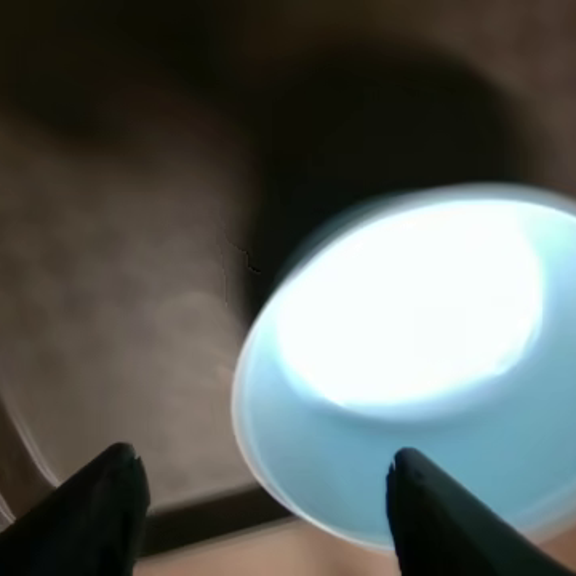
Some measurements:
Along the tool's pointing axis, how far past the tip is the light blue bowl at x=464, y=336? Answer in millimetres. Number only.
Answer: 88
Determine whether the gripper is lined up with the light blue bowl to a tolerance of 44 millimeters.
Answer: No.
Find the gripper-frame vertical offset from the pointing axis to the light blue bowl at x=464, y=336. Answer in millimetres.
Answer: down 25
